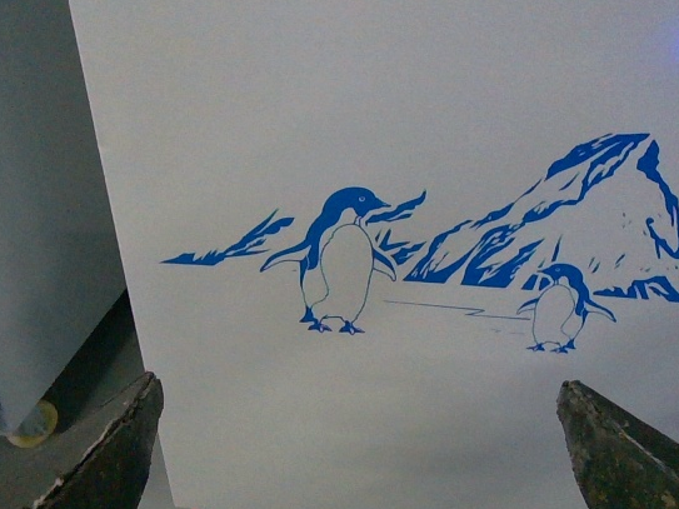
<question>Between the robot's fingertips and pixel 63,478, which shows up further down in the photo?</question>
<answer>Pixel 63,478.</answer>
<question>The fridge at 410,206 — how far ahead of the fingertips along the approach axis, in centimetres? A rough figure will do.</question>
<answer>26 centimetres.</answer>
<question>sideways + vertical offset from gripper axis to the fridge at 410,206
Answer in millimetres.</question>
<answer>60 millimetres right / 58 millimetres down.</answer>
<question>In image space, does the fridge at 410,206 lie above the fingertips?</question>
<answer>Yes.</answer>
